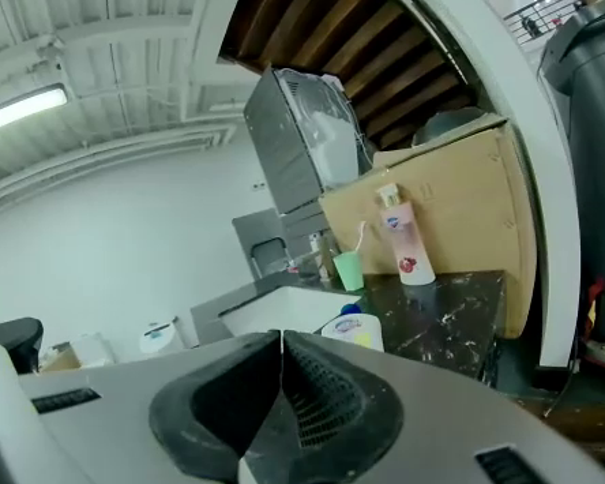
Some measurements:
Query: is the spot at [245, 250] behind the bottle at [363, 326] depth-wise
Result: Yes
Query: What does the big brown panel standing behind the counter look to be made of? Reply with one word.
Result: Cardboard
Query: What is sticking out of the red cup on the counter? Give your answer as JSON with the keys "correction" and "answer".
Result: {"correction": "The cup is light green, not red.", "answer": "A thin white object that looks like a toothbrush or a small brush"}
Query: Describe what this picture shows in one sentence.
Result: A wide-angle view past a gripper's dark jaws shows a tilted room with a sink set in a dark marbled counter, some bottles and a cup on it, and a white wall and ceiling behind.
